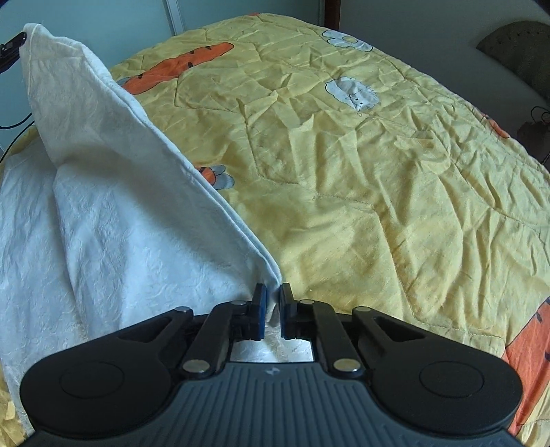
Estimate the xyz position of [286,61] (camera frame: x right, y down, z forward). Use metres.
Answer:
(0.019, -0.245, 0.311)

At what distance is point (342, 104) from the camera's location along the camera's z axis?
258 mm

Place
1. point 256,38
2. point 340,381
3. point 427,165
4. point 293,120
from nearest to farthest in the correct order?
point 340,381 < point 427,165 < point 293,120 < point 256,38

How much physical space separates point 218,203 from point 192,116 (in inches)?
7.28

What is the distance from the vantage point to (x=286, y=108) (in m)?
0.26

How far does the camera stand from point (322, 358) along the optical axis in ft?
0.20

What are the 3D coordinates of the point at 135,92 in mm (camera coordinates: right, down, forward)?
(-202, -205, 297)

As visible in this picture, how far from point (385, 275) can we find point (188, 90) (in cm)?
30.7

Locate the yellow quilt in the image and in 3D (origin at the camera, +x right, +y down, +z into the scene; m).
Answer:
(378, 189), at (0.086, -0.035, 0.198)

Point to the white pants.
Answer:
(113, 206)

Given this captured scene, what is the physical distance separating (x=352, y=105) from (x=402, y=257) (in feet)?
0.60

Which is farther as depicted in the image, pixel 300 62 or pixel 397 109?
pixel 300 62

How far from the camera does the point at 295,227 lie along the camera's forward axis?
0.18 metres

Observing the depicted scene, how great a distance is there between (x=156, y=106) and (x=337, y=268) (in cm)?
28.4

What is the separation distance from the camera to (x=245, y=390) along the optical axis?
4.9cm

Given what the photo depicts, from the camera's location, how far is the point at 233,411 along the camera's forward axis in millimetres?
42

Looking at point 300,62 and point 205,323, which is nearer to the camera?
point 205,323

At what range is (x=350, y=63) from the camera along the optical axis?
31.0 cm

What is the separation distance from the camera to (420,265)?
166 millimetres
